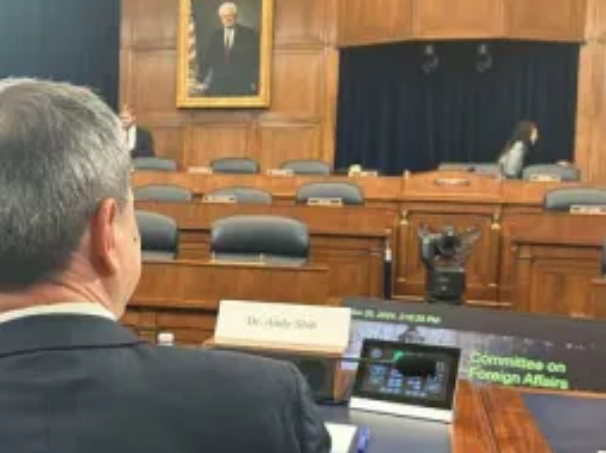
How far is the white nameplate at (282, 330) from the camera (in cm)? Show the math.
Endpoints: (215, 321), (350, 332)
Actual size ≈ 29.4 cm
Apparent size = √((350 - 215)² + (332 - 321)²) = 135 px
Focal length ≈ 860 px
Distance from the camera = focal length × actual size / apparent size = 860 × 29.4 / 135 = 187.3 cm
